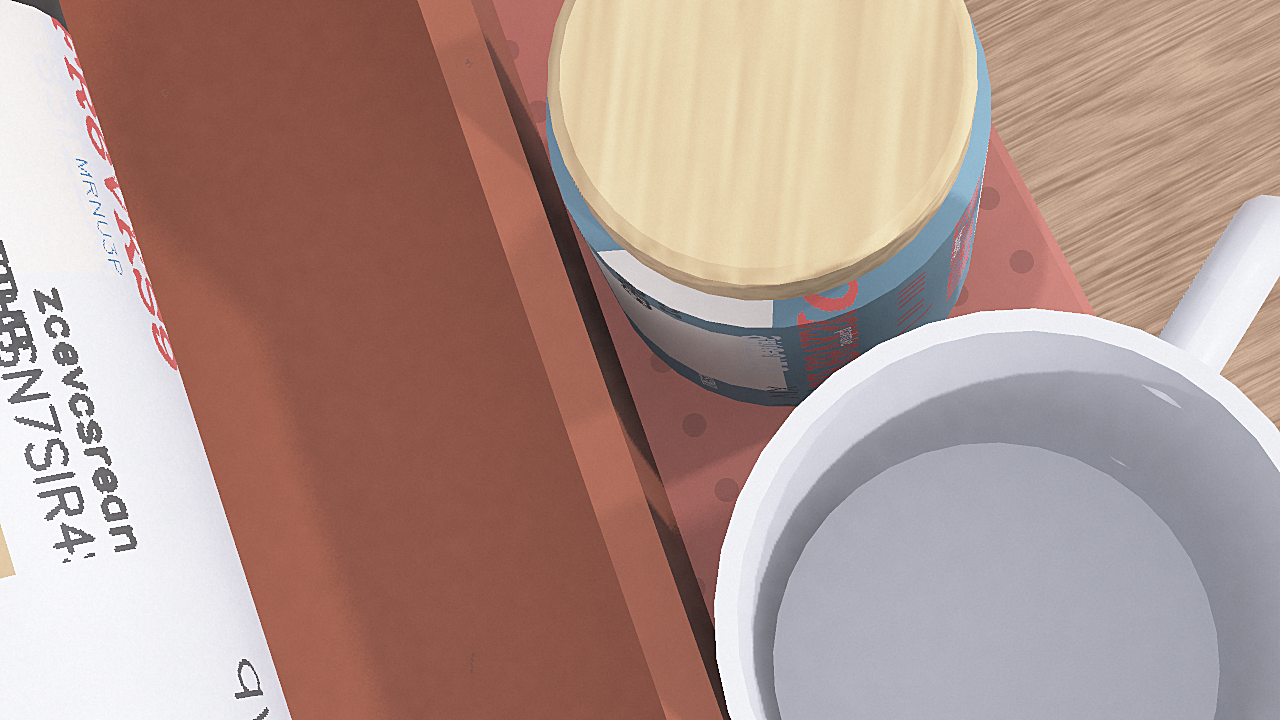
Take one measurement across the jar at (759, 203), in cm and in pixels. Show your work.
Physical span ≈ 6.1 cm
Edges: (565, 203), (978, 203)
Apparent span = 978 - 565 = 413 px
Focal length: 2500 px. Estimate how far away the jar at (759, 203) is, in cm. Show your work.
Distance = focal length * physical span / apparent span = 2500 * 6.1 / 413 = 36.9 cm
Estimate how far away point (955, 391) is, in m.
0.38
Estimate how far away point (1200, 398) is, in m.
0.33
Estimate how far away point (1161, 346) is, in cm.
33.0
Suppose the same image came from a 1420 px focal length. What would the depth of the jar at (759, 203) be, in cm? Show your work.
Distance = focal length * physical span / apparent span = 1420 * 6.1 / 413 = 21.0 cm
